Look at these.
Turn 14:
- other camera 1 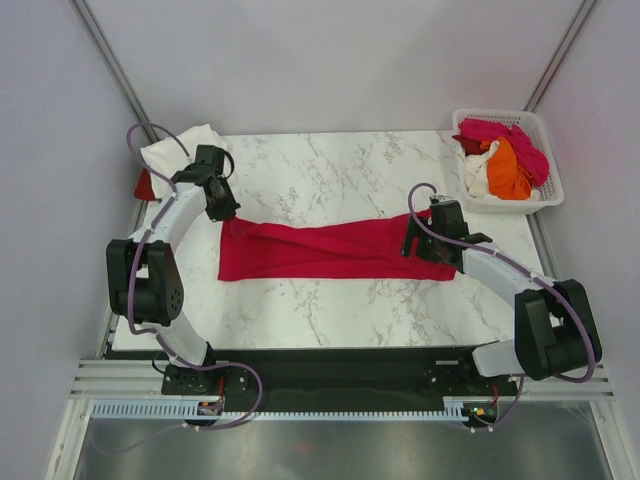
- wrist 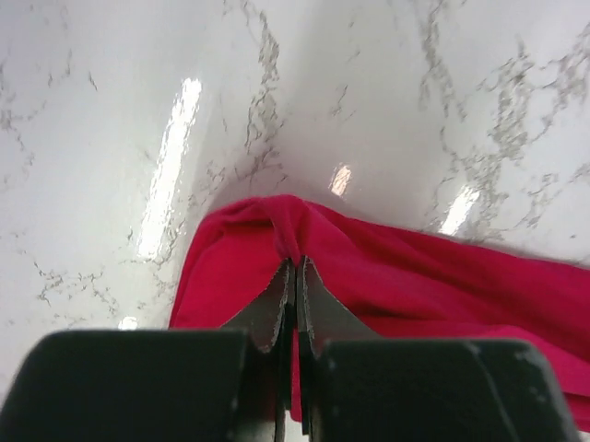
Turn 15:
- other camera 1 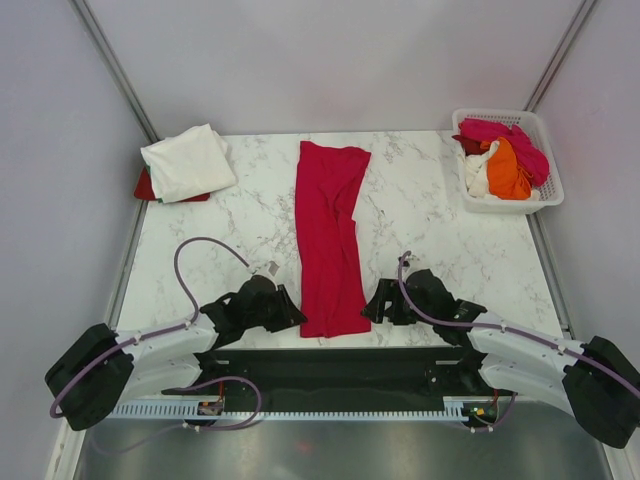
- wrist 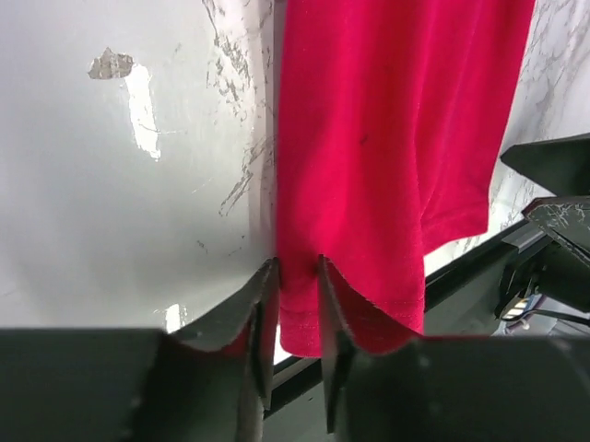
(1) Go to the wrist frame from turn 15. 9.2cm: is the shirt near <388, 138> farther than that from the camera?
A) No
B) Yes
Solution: B
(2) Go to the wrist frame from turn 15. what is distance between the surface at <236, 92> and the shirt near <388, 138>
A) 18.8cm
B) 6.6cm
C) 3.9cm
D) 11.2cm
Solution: B
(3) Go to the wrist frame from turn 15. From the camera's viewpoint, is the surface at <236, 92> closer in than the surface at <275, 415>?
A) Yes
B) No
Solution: A
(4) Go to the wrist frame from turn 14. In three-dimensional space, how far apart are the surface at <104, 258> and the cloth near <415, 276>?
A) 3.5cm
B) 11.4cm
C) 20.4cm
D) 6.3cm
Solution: C
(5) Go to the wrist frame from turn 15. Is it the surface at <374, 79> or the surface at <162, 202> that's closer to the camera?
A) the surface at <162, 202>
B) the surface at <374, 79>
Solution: A
